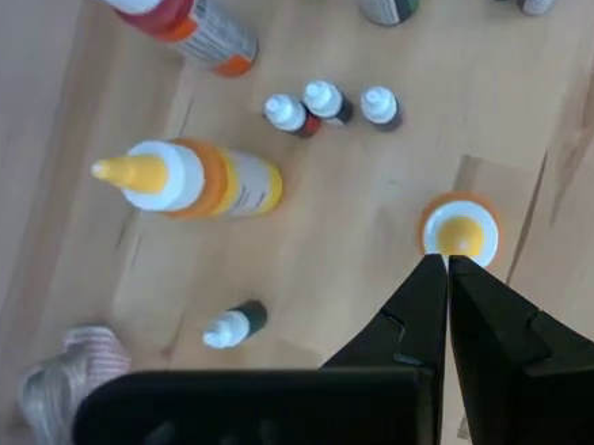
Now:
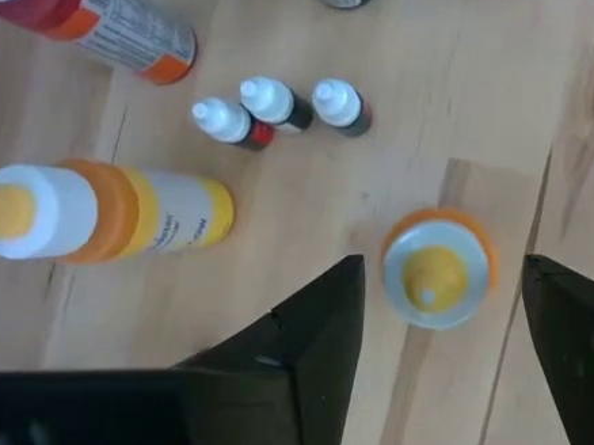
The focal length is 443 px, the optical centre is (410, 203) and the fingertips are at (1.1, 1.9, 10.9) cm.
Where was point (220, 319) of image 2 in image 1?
[267, 276]
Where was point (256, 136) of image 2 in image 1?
[308, 127]
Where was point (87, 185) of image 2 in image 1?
[197, 159]
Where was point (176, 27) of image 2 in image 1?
[246, 33]
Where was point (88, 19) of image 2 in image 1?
[190, 27]
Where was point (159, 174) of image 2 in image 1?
[236, 153]
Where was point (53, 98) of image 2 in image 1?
[131, 81]
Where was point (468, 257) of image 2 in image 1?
[487, 229]
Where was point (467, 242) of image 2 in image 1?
[486, 218]
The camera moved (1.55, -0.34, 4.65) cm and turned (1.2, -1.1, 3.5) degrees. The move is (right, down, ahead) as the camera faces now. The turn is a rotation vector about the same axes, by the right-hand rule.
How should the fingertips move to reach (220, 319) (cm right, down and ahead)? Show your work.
Match in image 1: (267, 276)
Lens distortion: small
Without the rotation = (267, 276) rotated by (-1.2, 1.1, -3.5) degrees = (281, 293)
Disparity in x = 281 - 220 = 61 px
Pixels from centre = 281 - 410 = -129 px
Depth = (focal length · move right - pixels from centre · move ahead) / disparity = (443 · 1.55 - (-129) · 4.65) / 61 = (686.65 - (-599.85)) / 61 = 1286.5 / 61 = 21.1 cm
Right of the camera = (x - centre x) · depth / focal length = (220 - 410) · 21.1 / 443 = -9.0 cm
Down from the camera = (y - centre y) · depth / focal length = (319 - 203) · 21.1 / 443 = 5.5 cm
From the fingertips = (right, down, depth) - fingertips = (-9.0, 5.5, 21.1) - (1.1, 1.9, 10.9) = (-10.1, 3.6, 10.2) cm
Would the fingertips close on that exact spot? no
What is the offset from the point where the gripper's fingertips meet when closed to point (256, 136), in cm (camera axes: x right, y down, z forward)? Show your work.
Match in image 1: (308, 127)
Lens distortion: small
Without the rotation = (308, 127) rotated by (-1.2, 1.1, -3.5) degrees = (313, 143)
Disparity in x = 313 - 256 = 57 px
Pixels from centre = 313 - 410 = -97 px
Depth = (focal length · move right - pixels from centre · move ahead) / disparity = (443 · 1.55 - (-97) · 4.65) / 57 = (686.65 - (-451.05)) / 57 = 1137.7 / 57 = 20.0 cm
Right of the camera = (x - centre x) · depth / focal length = (256 - 410) · 20.0 / 443 = -7.0 cm
Down from the camera = (y - centre y) · depth / focal length = (136 - 203) · 20.0 / 443 = -3.0 cm
From the fingertips = (right, down, depth) - fingertips = (-7.0, -3.0, 20.0) - (1.1, 1.9, 10.9) = (-8.1, -4.9, 9.1) cm
Would the fingertips close on that exact spot? no
